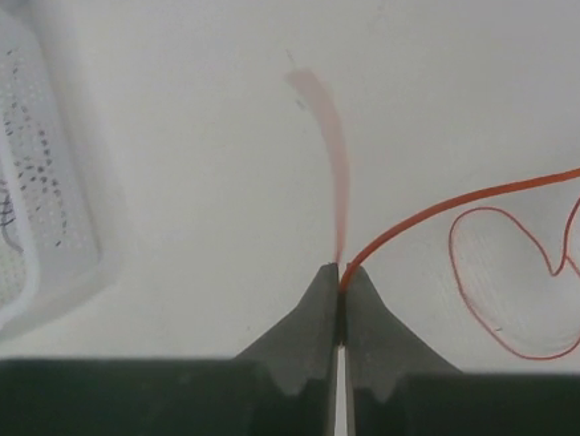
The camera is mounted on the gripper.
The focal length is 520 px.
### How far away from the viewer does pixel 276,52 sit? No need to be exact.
49 cm, roughly.

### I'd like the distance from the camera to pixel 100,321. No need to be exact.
Pixel 100,321 sits about 57 cm away.

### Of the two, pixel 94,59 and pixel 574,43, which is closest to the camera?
Closer: pixel 574,43

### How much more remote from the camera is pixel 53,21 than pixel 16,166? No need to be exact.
It's 13 cm deeper.

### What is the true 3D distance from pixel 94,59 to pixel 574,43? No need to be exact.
They're about 49 cm apart.

